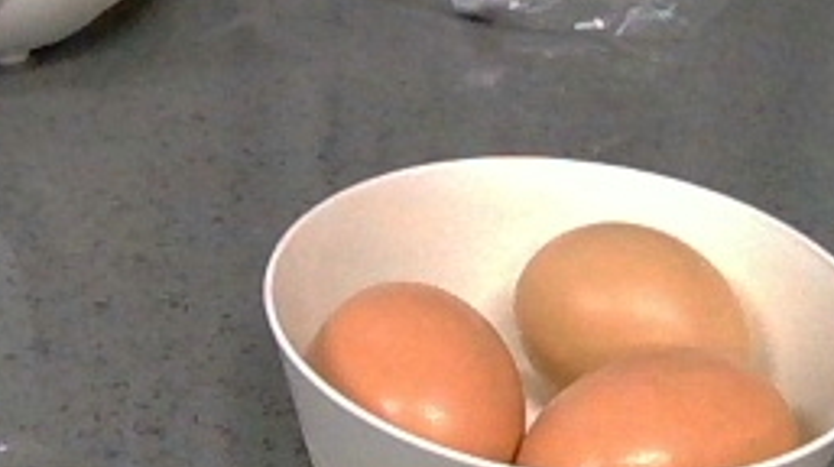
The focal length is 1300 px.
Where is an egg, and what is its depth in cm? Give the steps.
Position in the image: (657, 413)
Endpoints: (534, 423), (786, 404)
Size in pixels = √((786 - 534)² + (423 - 404)²) = 253 px
True size ≈ 4.6 cm
Distance = focal length · true size / size in pixels = 1300 · 4.6 / 253 = 23.6 cm
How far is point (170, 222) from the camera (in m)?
0.370
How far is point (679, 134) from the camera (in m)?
0.434
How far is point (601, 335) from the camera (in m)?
0.266
